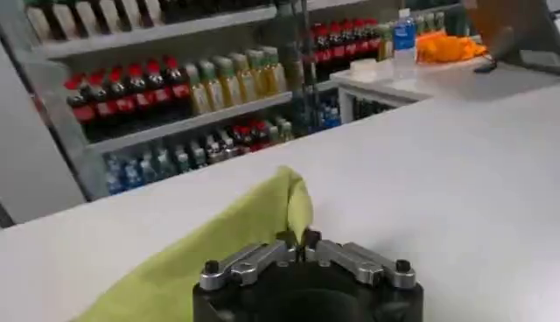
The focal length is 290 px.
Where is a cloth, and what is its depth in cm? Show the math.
Position in the image: (442, 48)
Endpoints: (451, 36), (451, 61)
Size in the image = 61 - 36 = 25 px
Physical size ≈ 9.0 cm
Depth = focal length * physical size / size in the image = 290 * 9.0 / 25 = 104.4 cm
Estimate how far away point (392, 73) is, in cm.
105.0
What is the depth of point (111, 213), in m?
0.47
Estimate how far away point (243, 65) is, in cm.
122.9
